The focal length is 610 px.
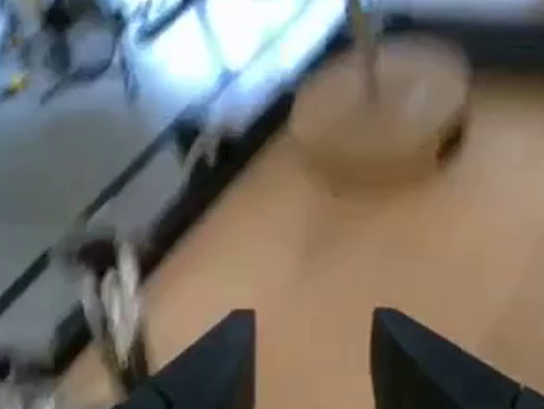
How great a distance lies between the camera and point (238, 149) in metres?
0.511

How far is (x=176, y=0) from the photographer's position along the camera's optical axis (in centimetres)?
294.1

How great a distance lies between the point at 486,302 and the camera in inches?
14.13

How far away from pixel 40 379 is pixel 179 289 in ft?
0.542

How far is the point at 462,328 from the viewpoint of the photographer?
1.152 feet

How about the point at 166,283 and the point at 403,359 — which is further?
the point at 166,283

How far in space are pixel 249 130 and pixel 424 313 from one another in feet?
0.751

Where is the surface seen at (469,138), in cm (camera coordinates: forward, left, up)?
(46.3, -14.7, 4.9)

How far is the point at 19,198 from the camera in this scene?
2.211 meters

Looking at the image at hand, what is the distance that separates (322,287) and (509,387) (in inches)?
13.02

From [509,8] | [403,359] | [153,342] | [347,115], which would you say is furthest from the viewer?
[509,8]

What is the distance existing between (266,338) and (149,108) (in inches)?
82.38

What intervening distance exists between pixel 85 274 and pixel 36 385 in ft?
0.190

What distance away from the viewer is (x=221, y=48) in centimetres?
255.1

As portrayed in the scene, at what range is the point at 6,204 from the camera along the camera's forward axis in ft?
7.277

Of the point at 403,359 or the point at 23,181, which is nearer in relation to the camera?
the point at 403,359

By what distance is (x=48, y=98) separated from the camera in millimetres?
2718

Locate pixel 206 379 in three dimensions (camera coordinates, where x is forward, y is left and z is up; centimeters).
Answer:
(7.7, 0.8, -2.2)

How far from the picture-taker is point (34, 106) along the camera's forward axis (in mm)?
2699

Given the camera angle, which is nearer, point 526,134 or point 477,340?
point 477,340

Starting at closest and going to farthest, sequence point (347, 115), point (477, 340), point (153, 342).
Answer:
point (477, 340) < point (153, 342) < point (347, 115)

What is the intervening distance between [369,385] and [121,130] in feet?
6.937

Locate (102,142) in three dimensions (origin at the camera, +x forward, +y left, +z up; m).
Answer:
(2.313, 0.644, 0.233)
